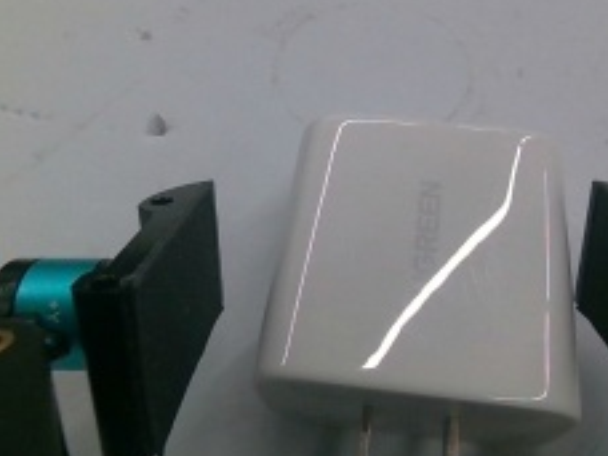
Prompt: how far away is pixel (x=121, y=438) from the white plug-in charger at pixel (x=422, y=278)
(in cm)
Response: 4.3 cm.

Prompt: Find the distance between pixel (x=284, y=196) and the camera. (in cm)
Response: 12.8 cm.

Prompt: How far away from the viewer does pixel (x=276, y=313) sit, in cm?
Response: 7.7 cm.

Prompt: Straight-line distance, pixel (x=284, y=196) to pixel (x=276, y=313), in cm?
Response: 5.3 cm.

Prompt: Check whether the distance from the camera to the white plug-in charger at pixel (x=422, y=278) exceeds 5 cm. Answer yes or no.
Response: Yes.

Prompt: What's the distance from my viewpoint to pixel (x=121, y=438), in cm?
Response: 7.3 cm.

